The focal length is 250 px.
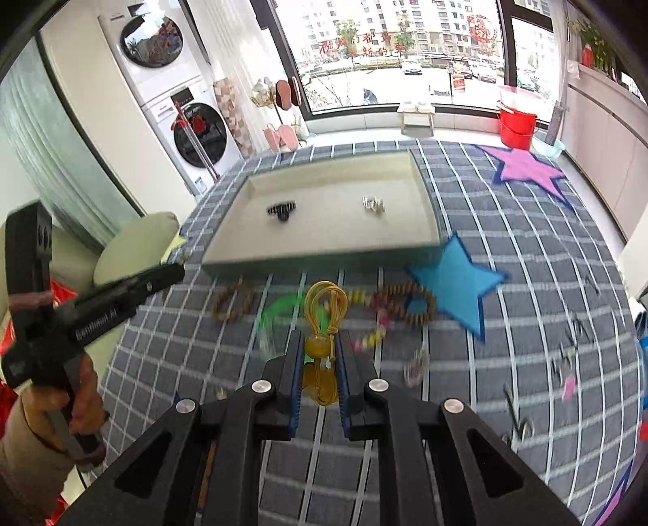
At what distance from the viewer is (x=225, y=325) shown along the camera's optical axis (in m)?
0.270

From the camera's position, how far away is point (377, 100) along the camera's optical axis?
160.2 cm

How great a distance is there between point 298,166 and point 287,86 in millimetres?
1471

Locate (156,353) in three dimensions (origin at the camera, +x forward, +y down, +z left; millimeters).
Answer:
(272, 104, 214)

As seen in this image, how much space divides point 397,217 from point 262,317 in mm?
201

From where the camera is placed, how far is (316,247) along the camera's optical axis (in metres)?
0.302

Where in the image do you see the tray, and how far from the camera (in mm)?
[324,259], 258 mm

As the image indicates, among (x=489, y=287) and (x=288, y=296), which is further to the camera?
(x=288, y=296)

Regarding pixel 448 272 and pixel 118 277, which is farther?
pixel 118 277

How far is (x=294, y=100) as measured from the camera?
1.483 meters

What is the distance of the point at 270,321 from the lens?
10.02 inches

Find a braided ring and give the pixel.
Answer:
[234,300]

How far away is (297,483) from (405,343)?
0.514 ft

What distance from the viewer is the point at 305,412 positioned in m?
0.193

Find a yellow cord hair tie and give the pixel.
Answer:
[322, 324]

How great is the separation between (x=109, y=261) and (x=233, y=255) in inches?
27.34

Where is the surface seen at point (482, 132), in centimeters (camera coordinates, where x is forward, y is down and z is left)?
(138.9, -112.7, -130.1)

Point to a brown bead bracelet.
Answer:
(409, 304)

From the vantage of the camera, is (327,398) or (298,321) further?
(298,321)

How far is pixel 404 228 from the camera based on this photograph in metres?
0.283

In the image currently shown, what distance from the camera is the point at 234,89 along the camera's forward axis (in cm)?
141.2
